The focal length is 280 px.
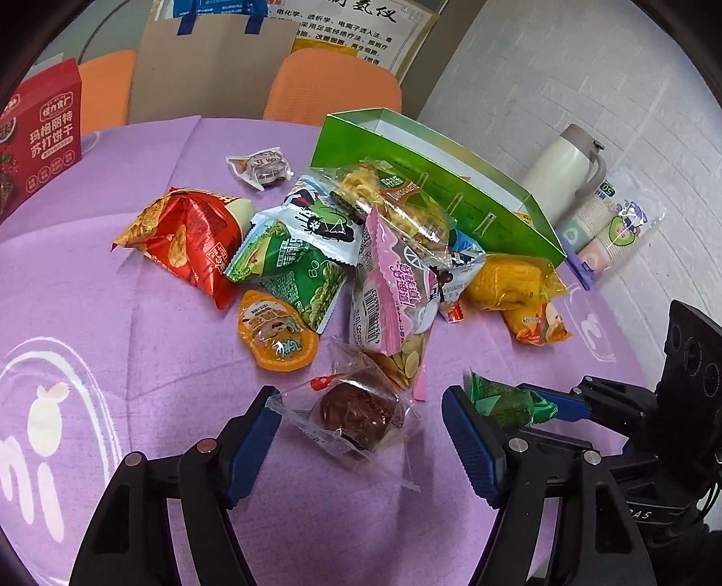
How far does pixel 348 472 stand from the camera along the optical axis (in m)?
0.115

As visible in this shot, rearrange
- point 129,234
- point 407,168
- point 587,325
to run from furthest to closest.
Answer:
point 587,325 > point 407,168 > point 129,234

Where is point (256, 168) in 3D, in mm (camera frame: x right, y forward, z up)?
(-89, 196, 123)

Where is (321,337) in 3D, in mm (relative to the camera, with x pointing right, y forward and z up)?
(-23, 154, -12)

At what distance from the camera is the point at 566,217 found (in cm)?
46.1

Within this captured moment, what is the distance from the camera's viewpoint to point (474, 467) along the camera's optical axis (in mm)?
78

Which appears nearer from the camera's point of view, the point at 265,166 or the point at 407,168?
the point at 265,166

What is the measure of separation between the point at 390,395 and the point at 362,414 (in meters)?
0.017

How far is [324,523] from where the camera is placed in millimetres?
96

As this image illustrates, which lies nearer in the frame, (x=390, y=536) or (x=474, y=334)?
(x=390, y=536)

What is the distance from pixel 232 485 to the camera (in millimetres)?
61

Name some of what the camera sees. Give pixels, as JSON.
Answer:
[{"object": "clear wrapper", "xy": [354, 413]}]

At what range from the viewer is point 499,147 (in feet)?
2.096

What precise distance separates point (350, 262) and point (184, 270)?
105 millimetres

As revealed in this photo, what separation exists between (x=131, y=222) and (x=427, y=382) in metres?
0.237

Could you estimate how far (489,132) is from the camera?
0.656 meters

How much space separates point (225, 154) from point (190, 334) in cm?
22.3

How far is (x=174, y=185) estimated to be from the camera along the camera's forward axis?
0.598 ft
